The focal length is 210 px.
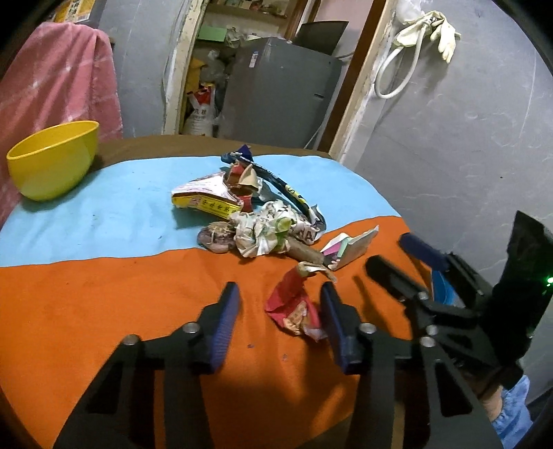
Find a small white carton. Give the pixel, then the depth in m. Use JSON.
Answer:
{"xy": [349, 249], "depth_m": 0.153}

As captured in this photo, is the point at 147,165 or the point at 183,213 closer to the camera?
the point at 183,213

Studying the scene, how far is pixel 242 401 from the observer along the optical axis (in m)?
0.081

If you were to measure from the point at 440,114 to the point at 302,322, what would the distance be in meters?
0.866

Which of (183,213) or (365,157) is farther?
(365,157)

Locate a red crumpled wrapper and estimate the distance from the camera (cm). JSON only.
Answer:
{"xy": [294, 307], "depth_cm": 11.9}

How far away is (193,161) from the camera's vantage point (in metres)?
0.240

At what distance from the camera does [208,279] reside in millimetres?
132

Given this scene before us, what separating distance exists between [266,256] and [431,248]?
16.1 cm

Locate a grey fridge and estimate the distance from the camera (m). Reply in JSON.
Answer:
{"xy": [276, 100], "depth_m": 0.969}

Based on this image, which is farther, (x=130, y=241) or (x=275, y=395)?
(x=130, y=241)

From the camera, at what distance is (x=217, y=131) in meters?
1.414

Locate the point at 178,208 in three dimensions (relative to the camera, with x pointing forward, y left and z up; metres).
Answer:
(0.184, 0.094, 0.023)

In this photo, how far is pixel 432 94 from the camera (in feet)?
1.703

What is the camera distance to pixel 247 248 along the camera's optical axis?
154 millimetres

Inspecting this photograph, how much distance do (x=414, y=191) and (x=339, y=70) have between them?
0.829 meters

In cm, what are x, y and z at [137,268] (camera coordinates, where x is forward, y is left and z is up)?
(12.3, 9.8, -2.5)

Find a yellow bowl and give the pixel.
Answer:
(52,159)

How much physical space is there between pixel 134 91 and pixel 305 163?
58.4 cm

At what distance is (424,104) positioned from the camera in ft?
1.866

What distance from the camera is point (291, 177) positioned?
0.274 metres
